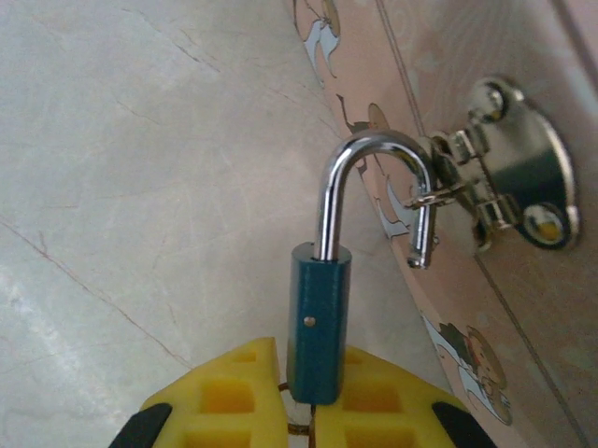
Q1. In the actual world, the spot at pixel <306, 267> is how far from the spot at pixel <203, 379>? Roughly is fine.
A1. 3 cm

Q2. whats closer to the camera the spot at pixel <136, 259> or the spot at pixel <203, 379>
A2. the spot at pixel <203, 379>

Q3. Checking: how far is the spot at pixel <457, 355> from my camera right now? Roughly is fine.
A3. 10 cm

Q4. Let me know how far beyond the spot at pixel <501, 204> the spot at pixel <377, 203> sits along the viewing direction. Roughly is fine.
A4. 6 cm

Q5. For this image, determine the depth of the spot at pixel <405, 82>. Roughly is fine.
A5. 7 cm

